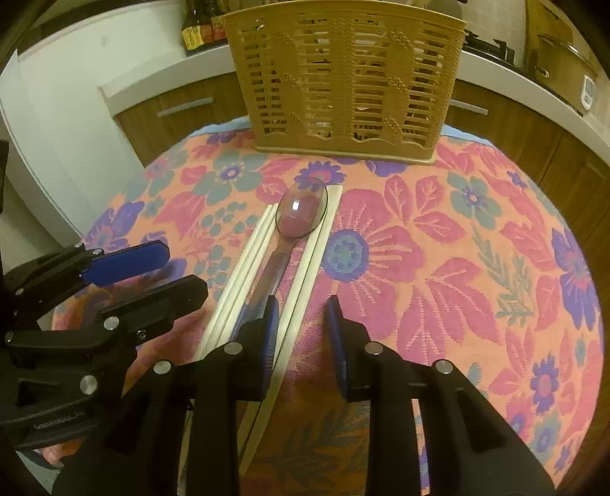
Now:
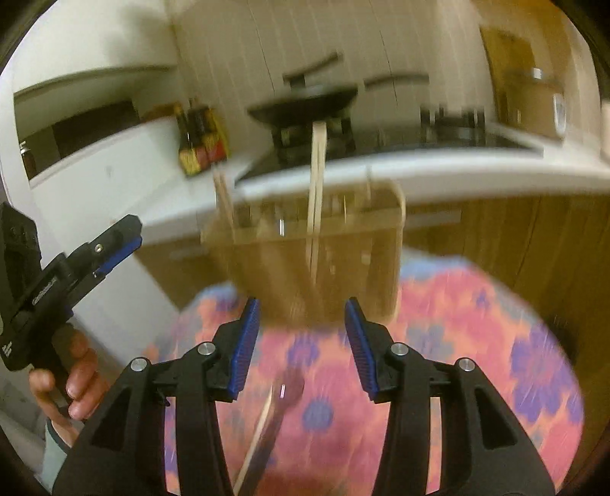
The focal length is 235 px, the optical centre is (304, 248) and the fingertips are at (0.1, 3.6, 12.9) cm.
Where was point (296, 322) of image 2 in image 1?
[312, 144]
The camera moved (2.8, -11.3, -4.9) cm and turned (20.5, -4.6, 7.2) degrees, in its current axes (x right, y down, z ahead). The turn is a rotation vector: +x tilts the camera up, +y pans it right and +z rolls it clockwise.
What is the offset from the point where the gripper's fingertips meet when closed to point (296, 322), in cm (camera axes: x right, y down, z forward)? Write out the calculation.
Match in image 1: (312, 144)
Lens distortion: too large to triangulate
Estimated depth ≈ 27.2 cm
Right of the camera ≈ -1.0 cm
Down from the camera ≈ 8.9 cm
From the fingertips = (right, down, depth) − fingertips = (-1.0, 8.9, 27.2) − (0.1, 3.6, 12.9) = (-1.1, 5.3, 14.3) cm
Is that point where the fingertips would close? no
